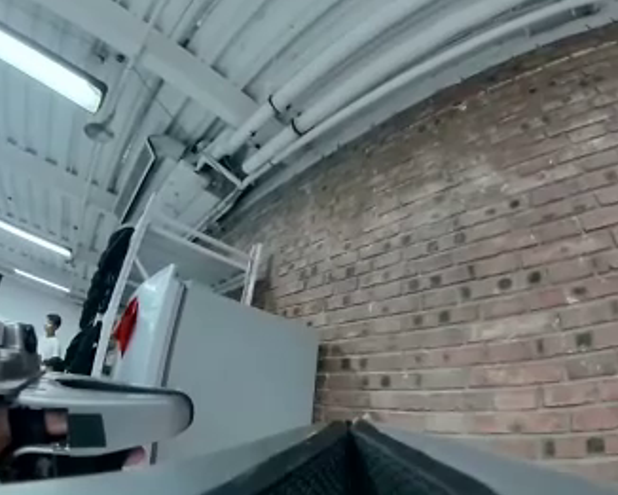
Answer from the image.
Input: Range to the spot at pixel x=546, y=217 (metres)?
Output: 0.614 m
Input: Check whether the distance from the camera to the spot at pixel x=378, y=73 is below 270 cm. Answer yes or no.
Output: Yes
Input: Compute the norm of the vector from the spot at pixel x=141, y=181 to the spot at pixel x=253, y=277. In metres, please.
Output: 1.372 m
